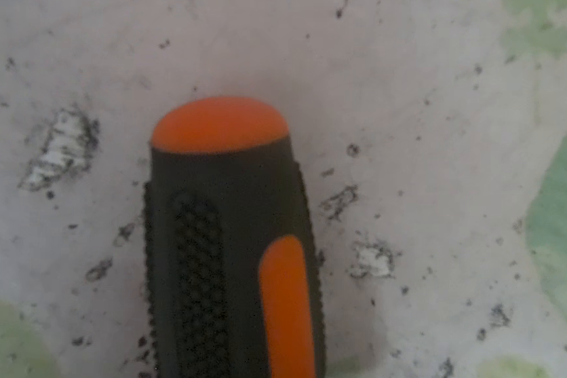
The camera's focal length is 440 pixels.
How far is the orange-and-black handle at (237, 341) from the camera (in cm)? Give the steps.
Physical span ~ 2.8 cm
Opposite edges: (155, 350), (322, 333)
Span in pixels = sqrt((322 - 155)**2 + (350 - 333)**2) = 168 px
Depth = focal length * physical span / span in pixels = 440 * 2.8 / 168 = 7.3 cm
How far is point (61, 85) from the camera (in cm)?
8.5
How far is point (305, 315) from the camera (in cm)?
7.4
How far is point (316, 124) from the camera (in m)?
0.095
